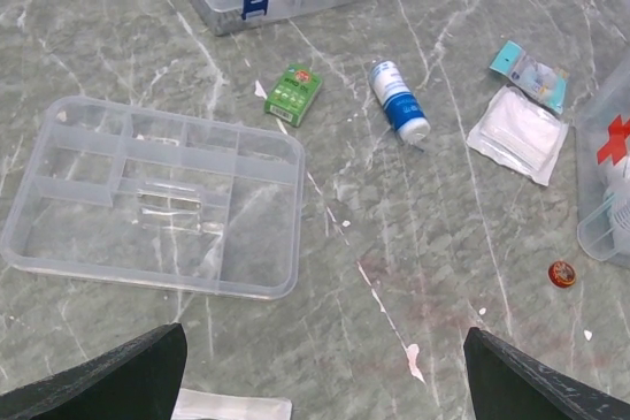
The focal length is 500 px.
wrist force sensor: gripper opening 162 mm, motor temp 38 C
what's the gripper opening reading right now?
The gripper opening reads 162 mm.
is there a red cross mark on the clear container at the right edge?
Yes, there's a red cross on it.
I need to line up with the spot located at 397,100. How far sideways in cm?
Around 5.5 cm to the right.
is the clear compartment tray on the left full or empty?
Mostly empty
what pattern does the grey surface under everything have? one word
Marbled
